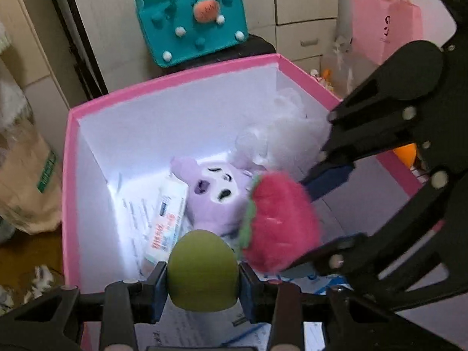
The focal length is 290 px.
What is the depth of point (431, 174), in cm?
9.0
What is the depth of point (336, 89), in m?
1.12
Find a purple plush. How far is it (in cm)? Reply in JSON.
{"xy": [216, 195], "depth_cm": 23.5}
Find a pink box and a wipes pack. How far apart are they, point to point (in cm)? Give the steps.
Pink box: pixel (158, 81), depth ≈ 23.2 cm
Wipes pack: pixel (164, 220), depth ≈ 22.1 cm
Gap in the image plane ≈ 12.0 cm
Depth gap = 23.2 − 22.1 = 1.1 cm
Straight-line distance = √(gap in the image plane² + depth gap²) = √(12.0² + 1.1²) = 12.1 cm
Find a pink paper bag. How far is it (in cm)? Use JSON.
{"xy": [383, 24], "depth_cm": 69.2}
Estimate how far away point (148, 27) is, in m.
0.64
